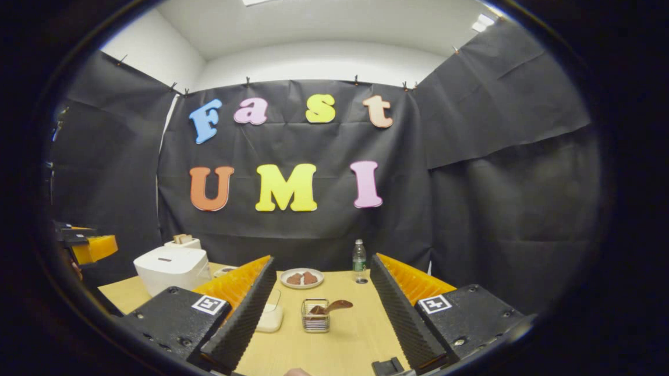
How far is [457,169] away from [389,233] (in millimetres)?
594

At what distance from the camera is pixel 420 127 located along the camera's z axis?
1177mm

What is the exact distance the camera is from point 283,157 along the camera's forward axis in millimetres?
1081

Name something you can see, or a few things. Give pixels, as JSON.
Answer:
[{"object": "wire chopstick holder", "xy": [315, 316]}]

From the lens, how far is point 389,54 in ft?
4.976

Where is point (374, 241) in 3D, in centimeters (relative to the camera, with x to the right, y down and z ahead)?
(24.7, 36.6, 107.6)

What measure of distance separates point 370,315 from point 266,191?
2.917 ft

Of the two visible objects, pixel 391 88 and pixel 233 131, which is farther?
pixel 391 88

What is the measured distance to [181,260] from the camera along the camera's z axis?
16.42 inches

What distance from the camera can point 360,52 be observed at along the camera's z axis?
1479 mm

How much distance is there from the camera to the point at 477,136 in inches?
27.96

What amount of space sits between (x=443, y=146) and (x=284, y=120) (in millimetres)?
1031

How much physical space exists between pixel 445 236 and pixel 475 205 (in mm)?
315

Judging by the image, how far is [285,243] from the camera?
100.1 centimetres

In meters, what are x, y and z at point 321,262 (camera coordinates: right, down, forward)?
(-0.069, 0.498, 1.024)

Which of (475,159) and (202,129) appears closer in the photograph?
(475,159)

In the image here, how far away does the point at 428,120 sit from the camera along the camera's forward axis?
43.82 inches
